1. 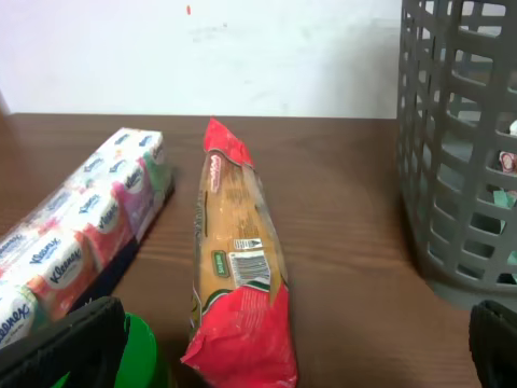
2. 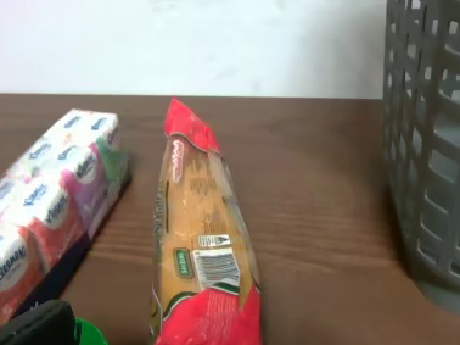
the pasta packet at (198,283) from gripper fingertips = 15.0 cm
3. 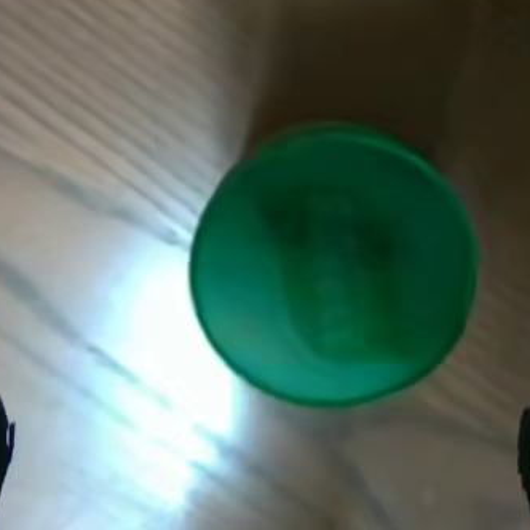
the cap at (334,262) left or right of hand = right
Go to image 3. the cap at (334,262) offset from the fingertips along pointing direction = 2.9 cm
